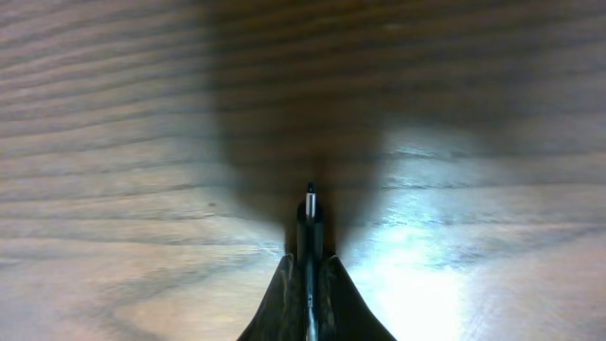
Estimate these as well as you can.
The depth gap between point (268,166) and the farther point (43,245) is 3 cm.
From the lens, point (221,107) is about 7 cm away.
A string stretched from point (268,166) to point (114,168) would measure 5 cm.
